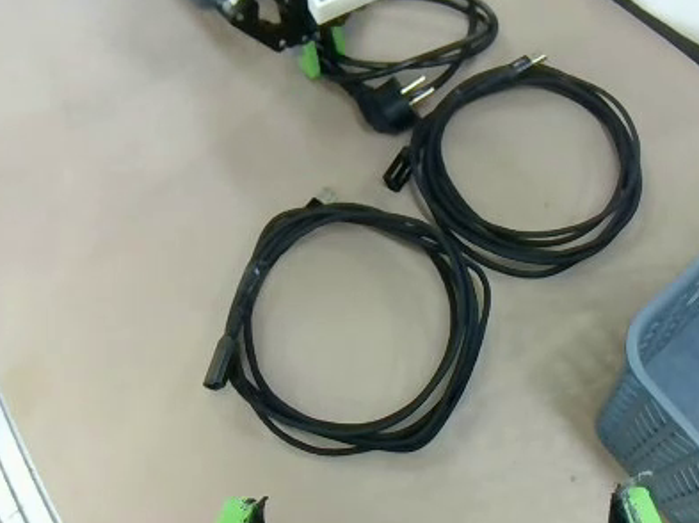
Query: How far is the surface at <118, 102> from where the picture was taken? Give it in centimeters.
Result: approximately 53.9 cm
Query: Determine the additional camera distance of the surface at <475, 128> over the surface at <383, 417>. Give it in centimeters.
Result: approximately 9.9 cm
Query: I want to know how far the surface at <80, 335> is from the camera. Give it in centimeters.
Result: approximately 43.5 cm
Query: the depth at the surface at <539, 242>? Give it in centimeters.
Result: approximately 40.6 cm
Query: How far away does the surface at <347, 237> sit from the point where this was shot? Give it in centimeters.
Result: approximately 43.8 cm
